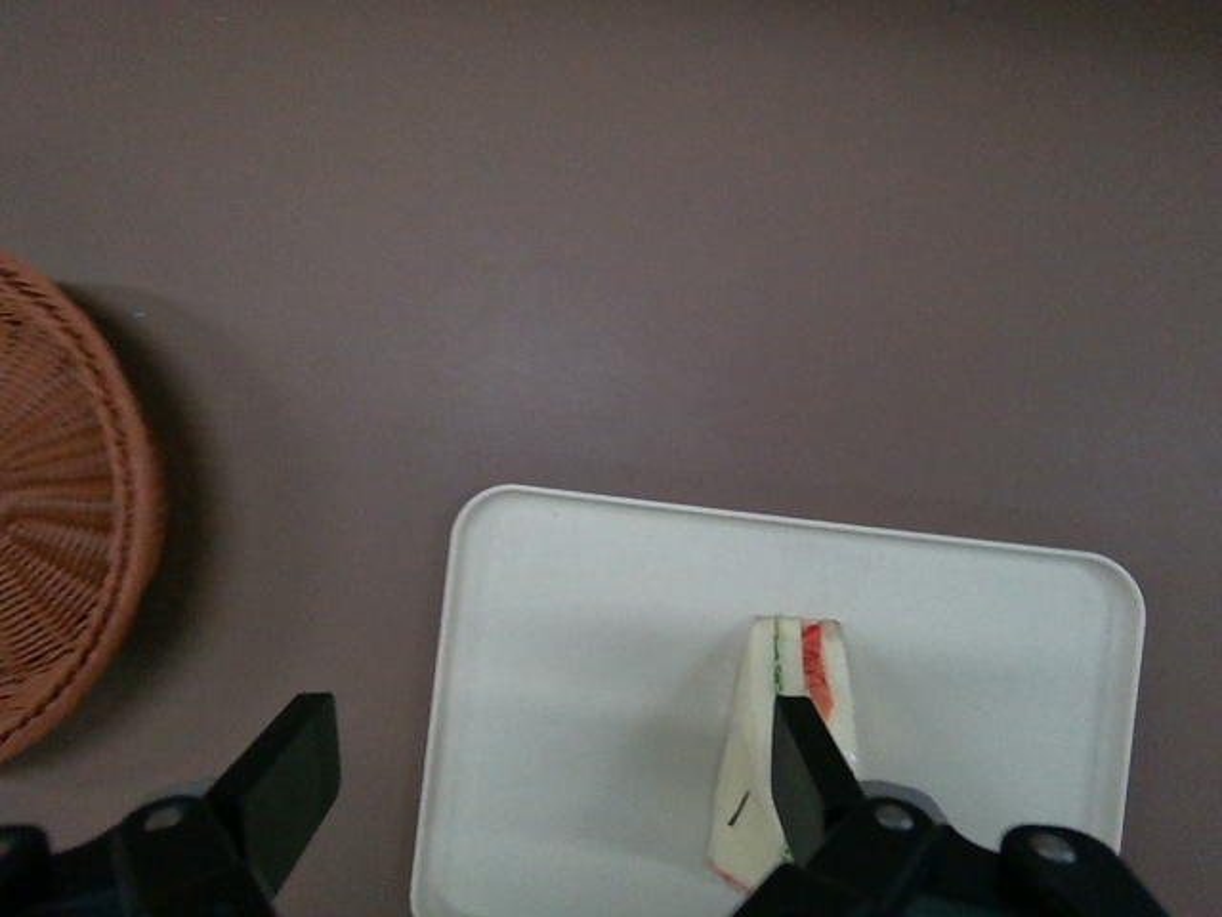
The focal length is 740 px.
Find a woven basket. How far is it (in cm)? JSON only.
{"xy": [83, 511], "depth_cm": 41.9}
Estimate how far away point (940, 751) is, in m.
0.404
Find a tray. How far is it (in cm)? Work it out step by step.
Position in the image: (596, 616)
Edges: (435, 697), (1125, 777)
Size in pixels = √((1125 - 435)² + (777 - 697)²) = 695 px
Actual size ≈ 37.9 cm
Depth = focal length × actual size / size in pixels = 740 × 37.9 / 695 = 40.4 cm
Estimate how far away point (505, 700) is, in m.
0.417
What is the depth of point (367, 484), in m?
0.427
